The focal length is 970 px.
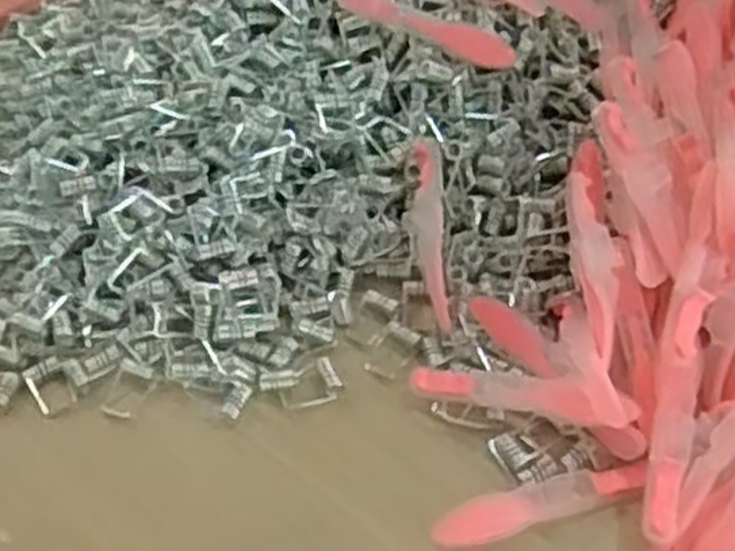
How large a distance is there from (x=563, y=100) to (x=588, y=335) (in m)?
0.115

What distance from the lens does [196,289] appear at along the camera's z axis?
1.227ft

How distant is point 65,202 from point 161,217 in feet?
0.145

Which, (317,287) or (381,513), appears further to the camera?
(317,287)

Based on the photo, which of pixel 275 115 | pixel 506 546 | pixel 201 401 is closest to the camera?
pixel 506 546

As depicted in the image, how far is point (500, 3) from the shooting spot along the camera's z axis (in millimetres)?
411

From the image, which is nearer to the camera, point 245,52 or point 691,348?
point 691,348

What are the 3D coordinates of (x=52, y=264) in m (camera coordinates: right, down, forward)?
(-0.127, -0.004, 0.390)

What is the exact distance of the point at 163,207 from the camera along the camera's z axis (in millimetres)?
386

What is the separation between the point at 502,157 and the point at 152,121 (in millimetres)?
147

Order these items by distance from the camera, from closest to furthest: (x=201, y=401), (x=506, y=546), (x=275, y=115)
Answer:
(x=506, y=546), (x=201, y=401), (x=275, y=115)

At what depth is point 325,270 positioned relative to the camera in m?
0.382

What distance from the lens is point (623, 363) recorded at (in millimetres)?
332

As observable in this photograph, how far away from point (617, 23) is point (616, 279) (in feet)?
0.424

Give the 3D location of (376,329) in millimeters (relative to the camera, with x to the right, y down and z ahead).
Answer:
(4, 21, 371)

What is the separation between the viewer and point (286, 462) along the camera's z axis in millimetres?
342

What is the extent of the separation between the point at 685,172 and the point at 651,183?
0.077 ft

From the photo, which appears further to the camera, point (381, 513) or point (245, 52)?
point (245, 52)

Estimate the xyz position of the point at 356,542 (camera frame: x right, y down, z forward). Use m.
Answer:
(-0.004, 0.090, 0.323)

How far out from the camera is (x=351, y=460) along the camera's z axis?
0.340 metres

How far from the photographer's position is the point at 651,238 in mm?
335

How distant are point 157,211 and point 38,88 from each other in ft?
0.331

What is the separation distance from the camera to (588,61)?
40.3 cm
